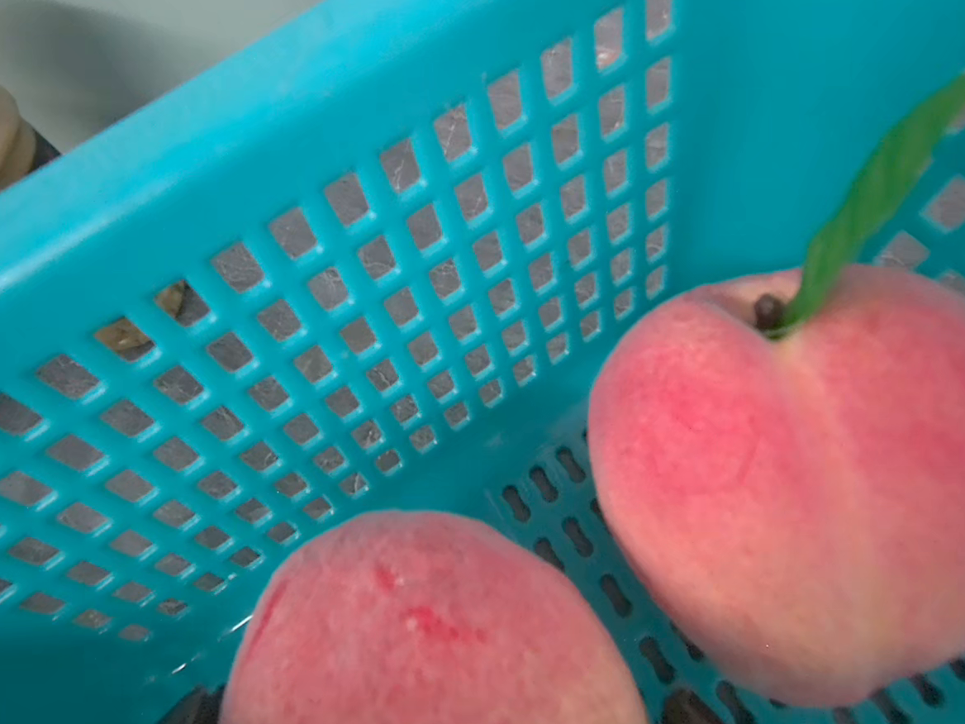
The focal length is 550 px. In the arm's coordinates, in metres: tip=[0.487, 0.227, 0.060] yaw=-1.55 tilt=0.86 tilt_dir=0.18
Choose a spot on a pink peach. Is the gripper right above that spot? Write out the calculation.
Pink peach: pixel (427, 677)
Going straight down, the gripper lands at: (442, 660)
Offset right in the picture ≈ 0.002 m
Offset up in the picture ≈ 0.001 m
Picture right, in the arm's axes = (cos(yaw), sin(yaw)) = (cos(-1.55), sin(-1.55)) = (0.021, -1.000)
Picture up, in the arm's axes = (-sin(yaw), cos(yaw)) = (1.000, 0.021)
Move = offset right × picture right + offset up × picture up = 0.002 × (0.021, -1.000) + 0.001 × (1.000, 0.021) = (0.001, -0.002) m
Target = tip + move = (0.487, 0.227) + (0.001, -0.002) = (0.488, 0.225) m
Length of the move = √(0.001² + (-0.002)²) = 0.002 m
Lined up (within 0.02 m)? 0.002 < 0.02, so yes
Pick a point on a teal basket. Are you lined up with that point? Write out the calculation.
Teal basket: pixel (176, 193)
Going straight down, the gripper lands at: (442, 660)
Offset right in the picture ≈ -0.031 m
Offset up in the picture ≈ 0.060 m
Picture right, in the arm's axes = (cos(yaw), sin(yaw)) = (cos(-1.55), sin(-1.55)) = (0.021, -1.000)
Picture up, in the arm's axes = (-sin(yaw), cos(yaw)) = (1.000, 0.021)
Move = offset right × picture right + offset up × picture up = -0.031 × (0.021, -1.000) + 0.060 × (1.000, 0.021) = (0.059, 0.032) m
Target = tip + move = (0.487, 0.227) + (0.059, 0.032) = (0.546, 0.259) m
Length of the move = √(0.059² + 0.032²) = 0.067 m
Lined up (within 0.02 m)? 0.067 ≥ 0.02, so no
